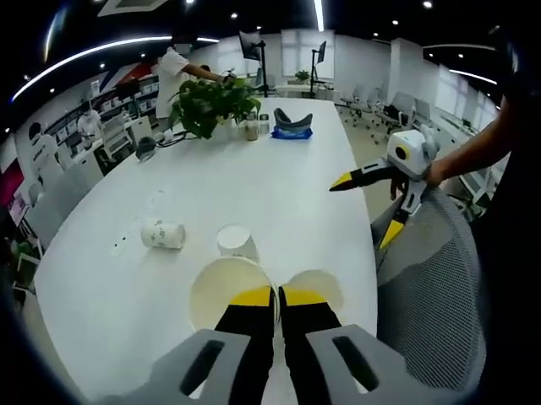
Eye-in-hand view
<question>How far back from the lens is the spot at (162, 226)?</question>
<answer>Around 12.2 inches.</answer>
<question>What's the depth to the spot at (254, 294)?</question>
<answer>Depth: 4.0 inches.</answer>
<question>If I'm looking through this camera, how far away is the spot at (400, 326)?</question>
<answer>Estimated at 7.5 inches.</answer>
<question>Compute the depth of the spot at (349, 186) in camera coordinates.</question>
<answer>Approximately 12.4 inches.</answer>
